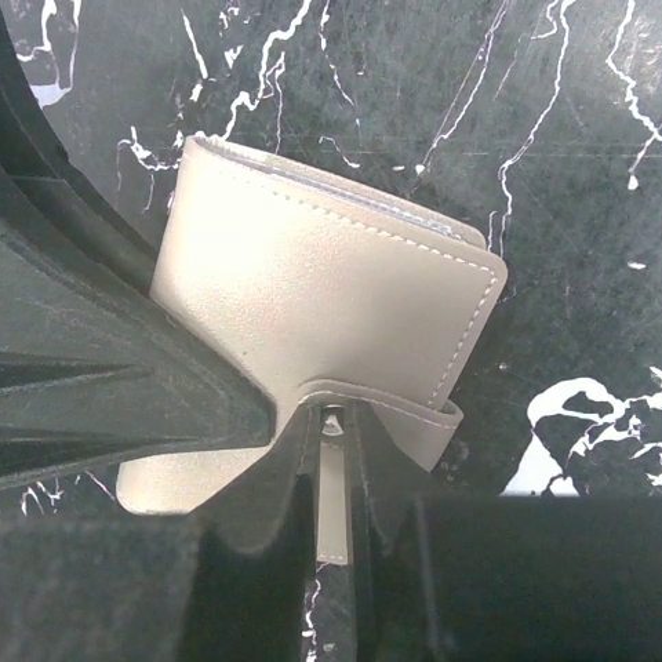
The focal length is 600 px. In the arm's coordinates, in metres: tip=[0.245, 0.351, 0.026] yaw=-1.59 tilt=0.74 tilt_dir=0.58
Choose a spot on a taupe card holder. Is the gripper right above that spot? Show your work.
Taupe card holder: pixel (330, 283)
Spot straight below the gripper: (370, 385)
Offset right in the image ~ 0.000 m
Offset up in the image ~ 0.033 m
Image right, in the arm's axes = (cos(yaw), sin(yaw)) = (cos(-1.59), sin(-1.59)) = (-0.019, -1.000)
Image up, in the arm's axes = (-sin(yaw), cos(yaw)) = (1.000, -0.019)
Move = offset right * image right + offset up * image up = 0.000 * (-0.019, -1.000) + 0.033 * (1.000, -0.019) = (0.033, -0.001) m
Target = tip + move = (0.245, 0.351) + (0.033, -0.001) = (0.278, 0.350) m
Length of the move = sqrt(0.033**2 + (-0.001)**2) = 0.033 m
Lined up (within 0.02 m)? 0.033 >= 0.02, so no
